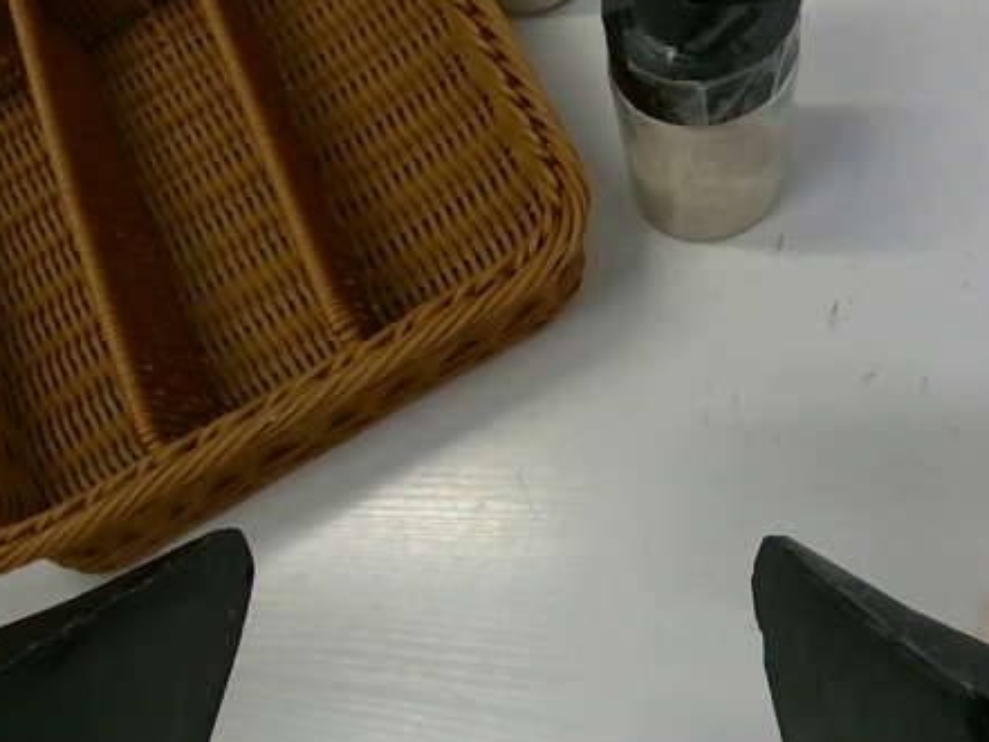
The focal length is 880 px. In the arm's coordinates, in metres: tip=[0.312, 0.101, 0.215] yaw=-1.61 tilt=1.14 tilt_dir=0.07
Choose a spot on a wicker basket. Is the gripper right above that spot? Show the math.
Wicker basket: at (205, 180)
Where the gripper would land: (645, 621)
Offset right in the image ≈ -0.199 m
Offset up in the image ≈ 0.204 m
Image right, in the arm's axes = (cos(yaw), sin(yaw)) = (cos(-1.61), sin(-1.61)) = (-0.039, -0.999)
Image up, in the arm's axes = (-sin(yaw), cos(yaw)) = (0.999, -0.039)
Move = offset right · image right + offset up · image up = -0.199 · (-0.039, -0.999) + 0.204 · (0.999, -0.039) = (0.212, 0.191) m
New position = tip + move = (0.312, 0.101) + (0.212, 0.191) = (0.524, 0.292) m
Distance to move = √(0.212² + 0.191²) = 0.285 m
Lined up (within 0.02 m)? 0.285 ≥ 0.02, so no
